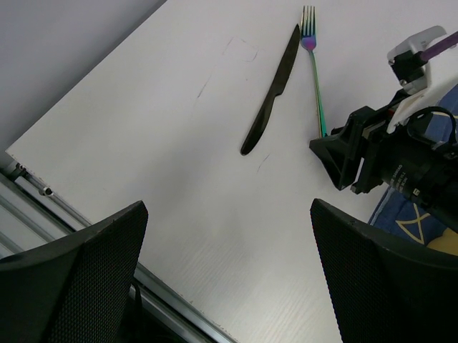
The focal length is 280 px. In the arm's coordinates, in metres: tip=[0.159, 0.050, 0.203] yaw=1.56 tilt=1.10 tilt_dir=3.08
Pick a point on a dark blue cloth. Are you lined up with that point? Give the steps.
Dark blue cloth: at (396, 216)
Spot straight below the gripper: (214, 223)
Offset right in the image: about 0.240 m
Offset up in the image: about 0.008 m
Image right, in the arm's axes = (cos(yaw), sin(yaw)) = (cos(1.56), sin(1.56)) = (0.011, 1.000)
Image up, in the arm's axes = (-sin(yaw), cos(yaw)) = (-1.000, 0.011)
Move = offset right * image right + offset up * image up = 0.240 * (0.011, 1.000) + 0.008 * (-1.000, 0.011) = (-0.005, 0.240) m
Target = tip + move = (0.159, 0.050) + (-0.005, 0.240) = (0.154, 0.290) m
Length of the move = sqrt((-0.005)^2 + 0.240^2) = 0.240 m
Lined up (within 0.02 m)? 0.240 >= 0.02, so no
